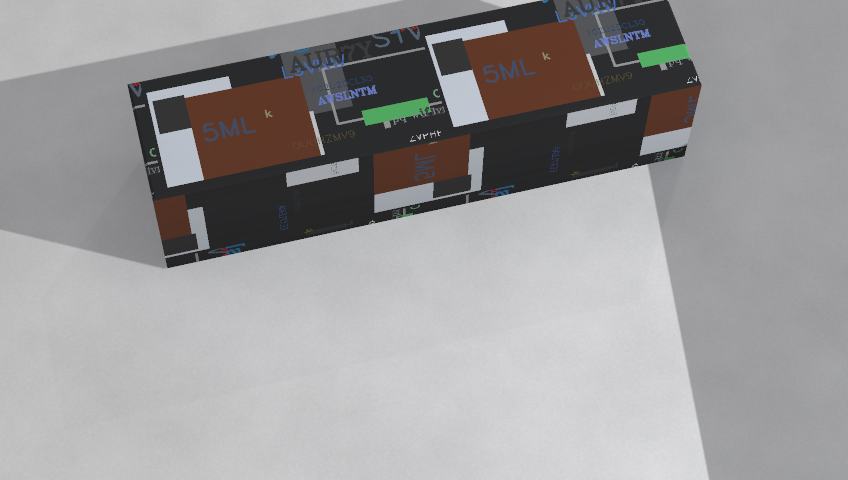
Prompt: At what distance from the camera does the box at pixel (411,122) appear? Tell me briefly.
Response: Roughly 0.594 metres.

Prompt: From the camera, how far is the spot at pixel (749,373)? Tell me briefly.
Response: 0.602 metres from the camera.

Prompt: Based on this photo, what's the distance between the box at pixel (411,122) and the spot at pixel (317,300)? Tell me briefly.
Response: About 0.066 metres apart.

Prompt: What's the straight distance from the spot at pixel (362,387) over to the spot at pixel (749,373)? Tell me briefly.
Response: Around 0.121 metres, point to point.

